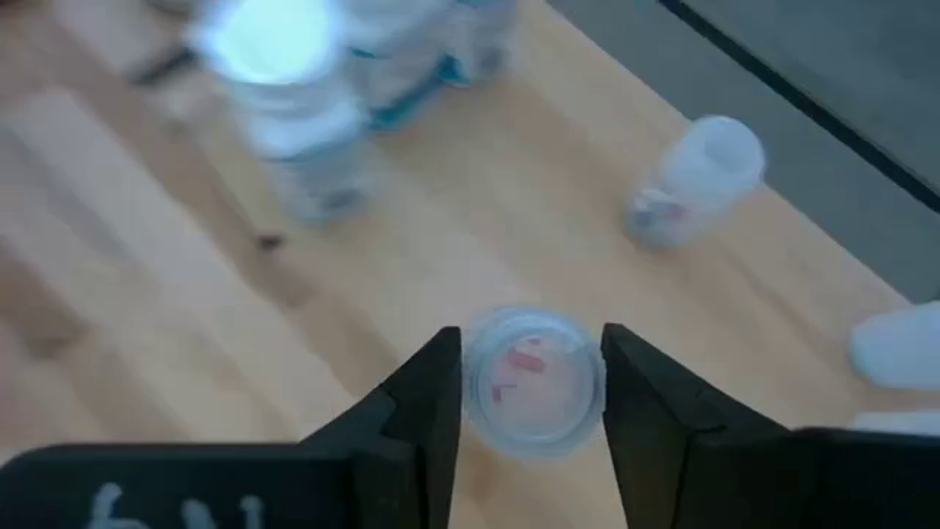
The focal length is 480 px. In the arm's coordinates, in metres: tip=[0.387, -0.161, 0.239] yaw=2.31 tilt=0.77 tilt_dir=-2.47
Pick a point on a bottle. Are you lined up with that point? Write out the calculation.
Bottle: pixel (269, 43)
Spot straight below the gripper: (521, 349)
Error right in the image ≈ -0.076 m
Error up in the image ≈ 0.098 m
Image right, in the arm's axes = (cos(yaw), sin(yaw)) = (cos(2.31), sin(2.31)) = (-0.674, 0.739)
Image up, in the arm's axes = (-sin(yaw), cos(yaw)) = (-0.739, -0.674)
Move = error right * image right + error up * image up = -0.076 * (-0.674, 0.739) + 0.098 * (-0.739, -0.674) = (-0.021, -0.122) m
New position = tip + move = (0.387, -0.161) + (-0.021, -0.122) = (0.366, -0.283) m
Length of the move = sqrt((-0.021)^2 + (-0.122)^2) = 0.124 m
Lined up (within 0.02 m)? 0.124 >= 0.02, so no
